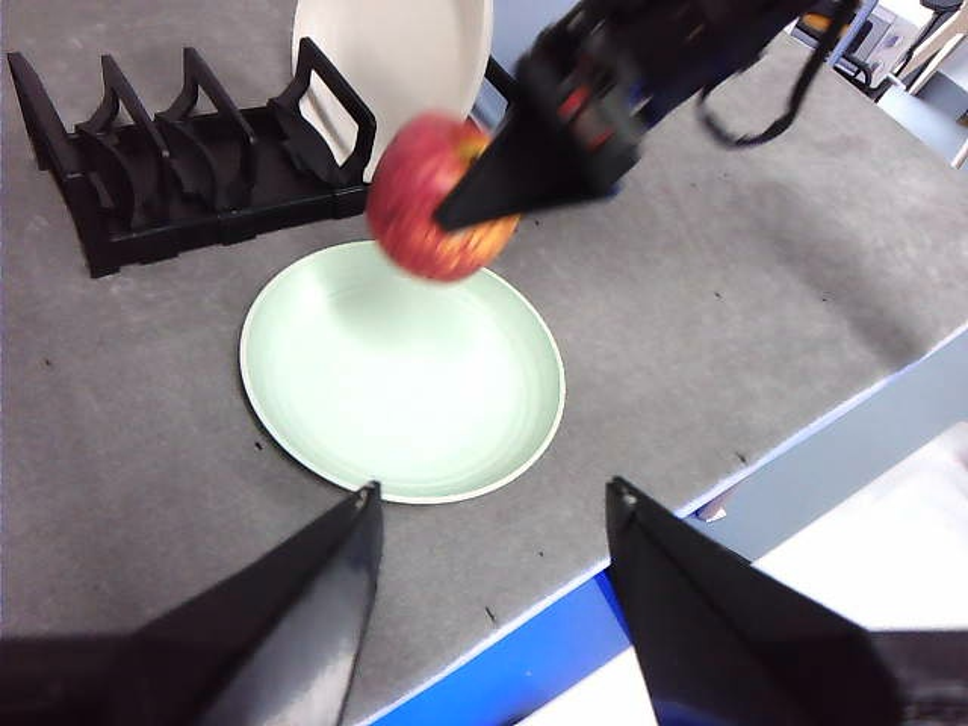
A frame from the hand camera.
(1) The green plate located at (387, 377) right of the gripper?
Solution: No.
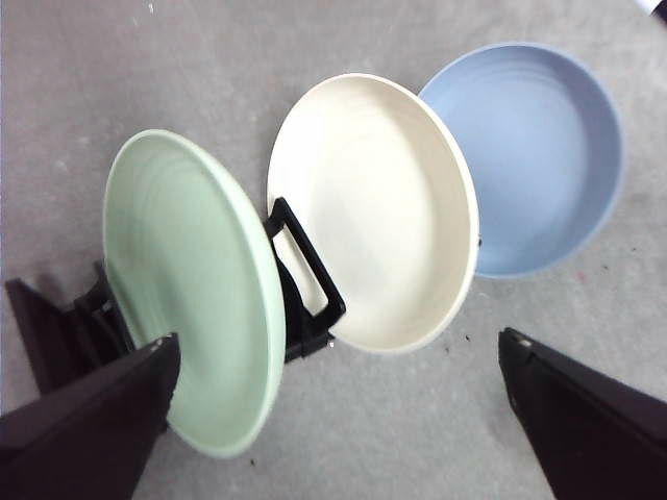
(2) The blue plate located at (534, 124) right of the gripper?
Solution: Yes.
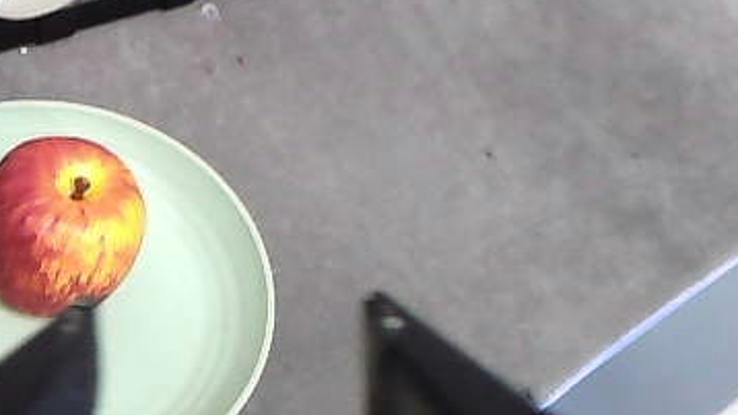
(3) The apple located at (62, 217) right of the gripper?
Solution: No.
